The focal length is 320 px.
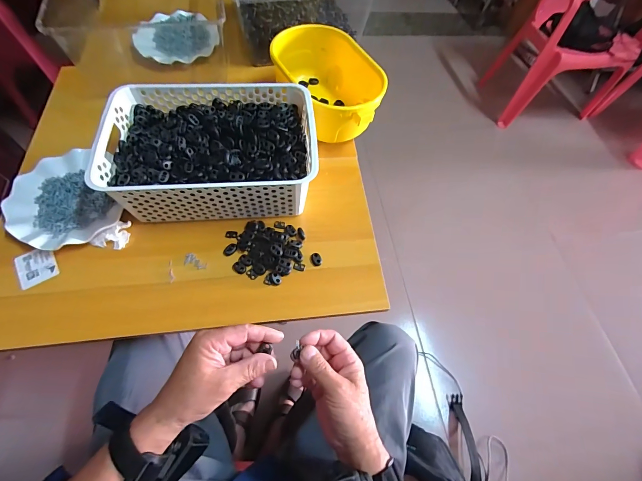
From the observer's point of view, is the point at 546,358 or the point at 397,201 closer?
the point at 546,358

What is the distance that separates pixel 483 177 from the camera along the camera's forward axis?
1.285m

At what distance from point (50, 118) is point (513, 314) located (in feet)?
4.554

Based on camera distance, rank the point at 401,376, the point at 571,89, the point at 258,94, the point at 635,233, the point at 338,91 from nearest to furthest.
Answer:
1. the point at 401,376
2. the point at 258,94
3. the point at 338,91
4. the point at 635,233
5. the point at 571,89

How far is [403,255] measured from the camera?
1.354m

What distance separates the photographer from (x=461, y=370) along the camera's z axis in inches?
45.77

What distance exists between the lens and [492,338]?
1134mm

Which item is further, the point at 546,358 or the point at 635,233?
the point at 635,233

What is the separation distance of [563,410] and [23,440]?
152.2 centimetres

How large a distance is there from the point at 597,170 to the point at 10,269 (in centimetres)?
181.5

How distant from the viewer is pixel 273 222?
52.8 cm

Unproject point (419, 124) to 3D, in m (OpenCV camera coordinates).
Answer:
(0.443, -0.522, 1.416)

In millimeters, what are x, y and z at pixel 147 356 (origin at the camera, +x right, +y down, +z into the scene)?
(-256, 171, 466)

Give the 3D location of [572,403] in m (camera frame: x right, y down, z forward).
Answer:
(0.716, 0.464, 0.898)

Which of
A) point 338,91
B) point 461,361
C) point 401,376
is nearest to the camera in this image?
point 401,376

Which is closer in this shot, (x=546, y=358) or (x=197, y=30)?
(x=197, y=30)

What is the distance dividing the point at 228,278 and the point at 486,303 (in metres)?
1.041

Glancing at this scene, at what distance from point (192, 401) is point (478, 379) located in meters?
1.116

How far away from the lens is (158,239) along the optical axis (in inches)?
19.67

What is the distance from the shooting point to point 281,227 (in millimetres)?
526

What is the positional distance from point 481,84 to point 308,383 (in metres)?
1.781

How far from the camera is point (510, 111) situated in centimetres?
134.0

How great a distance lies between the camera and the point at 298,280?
0.486 metres
